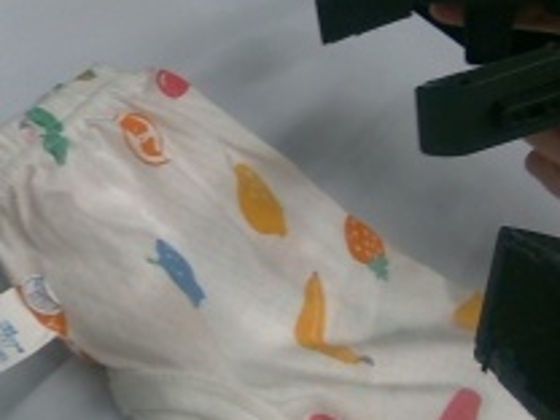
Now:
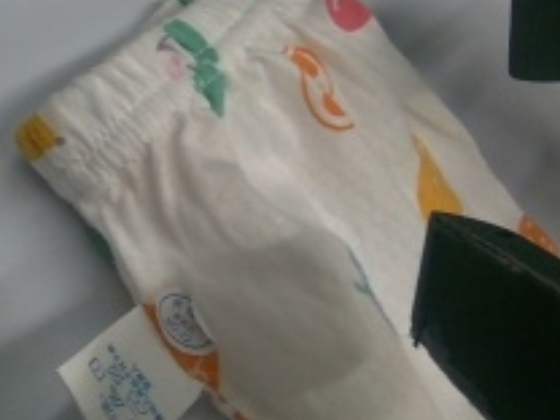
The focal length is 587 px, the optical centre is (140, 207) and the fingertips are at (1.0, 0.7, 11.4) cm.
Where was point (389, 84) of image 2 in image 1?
[210, 131]
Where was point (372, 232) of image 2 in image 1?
[196, 234]
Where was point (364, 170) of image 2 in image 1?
[181, 190]
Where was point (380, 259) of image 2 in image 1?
[205, 253]
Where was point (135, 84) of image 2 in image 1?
[3, 151]
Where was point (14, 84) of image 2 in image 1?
out of view
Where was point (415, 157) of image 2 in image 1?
[234, 179]
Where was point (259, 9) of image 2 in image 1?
[99, 92]
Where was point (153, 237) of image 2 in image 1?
[21, 244]
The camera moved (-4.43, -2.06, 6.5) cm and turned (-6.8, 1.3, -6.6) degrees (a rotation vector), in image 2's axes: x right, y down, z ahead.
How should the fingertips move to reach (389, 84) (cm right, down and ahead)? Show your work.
Same point in image 1: (210, 131)
Lens distortion: small
With the camera's turn undone = (210, 131) rotated by (6.8, -1.3, 6.6) degrees = (210, 67)
Parallax in x = 210 - 389 = -179 px
Pixels from centre = 210 - 140 = 70 px
Depth = (focal length * move right - pixels from centre * move ahead) / parallax = (587 * (-4.43) - 70 * 6.5) / (-179) = (-2600.41 - 455) / (-179) = -3055.41 / (-179) = 17.1 cm
Right of the camera = (x - centre x) * depth / focal length = (389 - 140) * 17.1 / 587 = 7.3 cm
Down from the camera = (y - centre y) * depth / focal length = (84 - 207) * 17.1 / 587 = -3.6 cm
From the fingertips = (right, down, depth) - fingertips = (7.3, -3.6, 17.1) - (1.0, 0.7, 11.4) = (6.3, -4.3, 5.7) cm
Between the fingers? no
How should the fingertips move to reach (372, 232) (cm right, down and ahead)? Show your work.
Same point in image 1: (196, 234)
Lens distortion: small
With the camera's turn undone = (196, 234) rotated by (6.8, -1.3, 6.6) degrees = (183, 170)
Parallax in x = 183 - 372 = -189 px
Pixels from centre = 183 - 140 = 43 px
Depth = (focal length * move right - pixels from centre * move ahead) / parallax = (587 * (-4.43) - 43 * 6.5) / (-189) = (-2600.41 - 279.5) / (-189) = -2879.91 / (-189) = 15.2 cm
Right of the camera = (x - centre x) * depth / focal length = (372 - 140) * 15.2 / 587 = 6.0 cm
Down from the camera = (y - centre y) * depth / focal length = (232 - 207) * 15.2 / 587 = 0.6 cm
From the fingertips = (right, down, depth) - fingertips = (6.0, 0.6, 15.2) - (1.0, 0.7, 11.4) = (5.0, -0.1, 3.8) cm
Between the fingers? no
